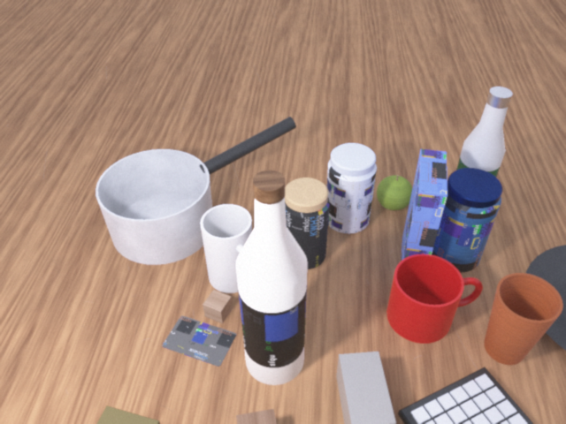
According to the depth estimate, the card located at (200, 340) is 718 mm from the camera.
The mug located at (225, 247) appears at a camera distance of 713 mm.
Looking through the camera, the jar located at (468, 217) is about 721 mm away.
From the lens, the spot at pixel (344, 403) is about 623 mm away.
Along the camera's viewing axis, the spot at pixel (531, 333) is 626 mm out.
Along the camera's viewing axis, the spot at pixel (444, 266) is 718 mm out.
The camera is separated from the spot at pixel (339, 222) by 845 mm.
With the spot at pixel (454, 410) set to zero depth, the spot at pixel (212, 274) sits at 137 mm.
